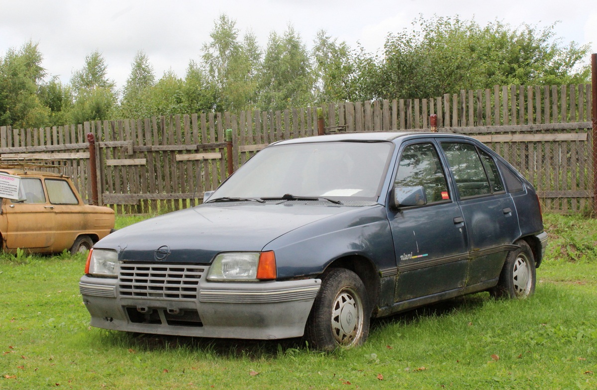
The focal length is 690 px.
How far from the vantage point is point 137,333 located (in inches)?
214

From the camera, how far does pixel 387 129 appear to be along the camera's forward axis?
12.9 m

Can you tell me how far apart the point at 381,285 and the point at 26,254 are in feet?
25.4

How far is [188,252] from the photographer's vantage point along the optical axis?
4.61 m

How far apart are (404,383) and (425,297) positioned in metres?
1.57

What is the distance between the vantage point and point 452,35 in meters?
33.3

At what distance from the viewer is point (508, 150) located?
39.8ft

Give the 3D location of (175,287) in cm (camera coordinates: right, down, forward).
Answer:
(-82, 62, 462)

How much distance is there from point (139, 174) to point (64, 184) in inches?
136

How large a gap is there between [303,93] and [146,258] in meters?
57.3

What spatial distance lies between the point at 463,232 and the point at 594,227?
5958mm

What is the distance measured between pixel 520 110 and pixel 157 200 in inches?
302

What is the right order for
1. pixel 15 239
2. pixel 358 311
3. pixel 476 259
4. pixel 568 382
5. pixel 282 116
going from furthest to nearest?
pixel 282 116
pixel 15 239
pixel 476 259
pixel 358 311
pixel 568 382

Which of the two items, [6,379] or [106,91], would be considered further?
[106,91]

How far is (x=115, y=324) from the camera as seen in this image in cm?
500

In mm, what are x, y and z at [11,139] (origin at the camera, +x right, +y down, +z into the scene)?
(-7393, -1443, 17859)

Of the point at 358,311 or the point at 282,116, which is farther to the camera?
the point at 282,116

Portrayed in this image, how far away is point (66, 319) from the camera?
6.43m

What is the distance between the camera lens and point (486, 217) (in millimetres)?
6383

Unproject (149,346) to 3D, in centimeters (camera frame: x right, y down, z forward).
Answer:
(-111, 113, 518)

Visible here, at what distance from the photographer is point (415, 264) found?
5441 mm

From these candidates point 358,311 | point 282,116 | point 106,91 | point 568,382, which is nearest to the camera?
point 568,382

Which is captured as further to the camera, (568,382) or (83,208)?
(83,208)
